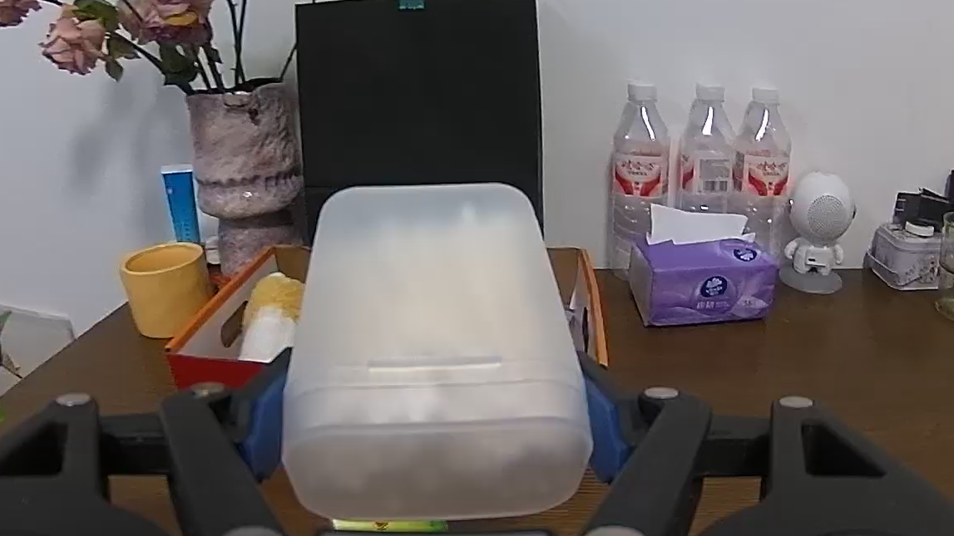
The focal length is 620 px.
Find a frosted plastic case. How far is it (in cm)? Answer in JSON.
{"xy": [430, 348], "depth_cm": 11.6}
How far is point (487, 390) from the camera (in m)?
0.107
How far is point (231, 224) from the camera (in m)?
0.713
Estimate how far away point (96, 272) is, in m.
0.941
